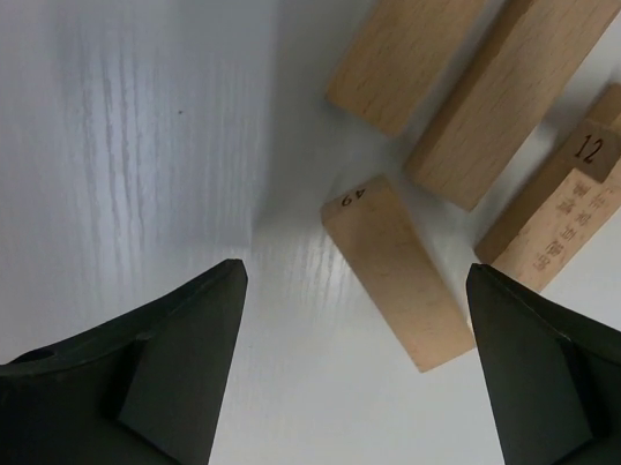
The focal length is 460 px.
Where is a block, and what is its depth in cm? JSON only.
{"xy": [558, 12], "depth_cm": 12.7}
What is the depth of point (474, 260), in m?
0.170
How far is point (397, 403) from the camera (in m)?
0.195
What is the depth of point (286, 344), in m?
0.177
